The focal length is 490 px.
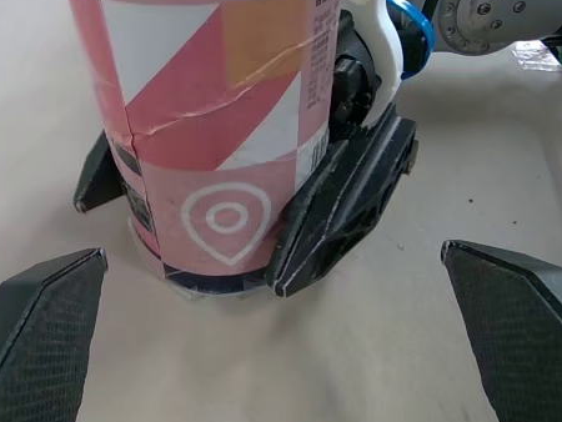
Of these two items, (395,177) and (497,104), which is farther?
(497,104)

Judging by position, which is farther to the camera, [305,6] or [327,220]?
[327,220]

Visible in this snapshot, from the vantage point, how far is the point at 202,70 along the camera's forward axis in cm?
9.8

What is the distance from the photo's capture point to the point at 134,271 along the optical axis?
0.164 metres

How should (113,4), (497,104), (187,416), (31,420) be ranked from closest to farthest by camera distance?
(31,420) → (113,4) → (187,416) → (497,104)

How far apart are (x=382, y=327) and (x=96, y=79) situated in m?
0.105

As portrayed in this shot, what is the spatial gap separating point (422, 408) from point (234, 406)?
50 mm

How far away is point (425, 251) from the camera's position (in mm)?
173

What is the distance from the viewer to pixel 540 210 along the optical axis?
0.194 m

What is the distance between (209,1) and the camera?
0.089 m

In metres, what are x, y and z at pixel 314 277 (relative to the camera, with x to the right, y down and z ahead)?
(0.009, 0.019, 0.139)

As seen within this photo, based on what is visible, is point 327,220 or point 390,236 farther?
point 390,236

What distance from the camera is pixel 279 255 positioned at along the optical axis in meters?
0.130

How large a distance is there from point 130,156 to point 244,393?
0.069 meters

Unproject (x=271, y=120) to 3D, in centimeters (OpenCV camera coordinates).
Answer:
(-0.2, -2.0, 11.2)

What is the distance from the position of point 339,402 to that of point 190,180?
2.77 inches

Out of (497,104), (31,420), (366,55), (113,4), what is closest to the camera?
(31,420)

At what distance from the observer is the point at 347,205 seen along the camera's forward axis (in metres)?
0.139

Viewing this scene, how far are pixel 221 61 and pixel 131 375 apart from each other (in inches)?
3.52

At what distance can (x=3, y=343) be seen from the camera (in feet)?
0.203

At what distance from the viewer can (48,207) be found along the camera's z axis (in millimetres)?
189

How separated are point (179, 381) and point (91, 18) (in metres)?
0.094

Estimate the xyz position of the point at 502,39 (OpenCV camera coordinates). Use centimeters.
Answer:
(11.2, -8.7, 25.6)
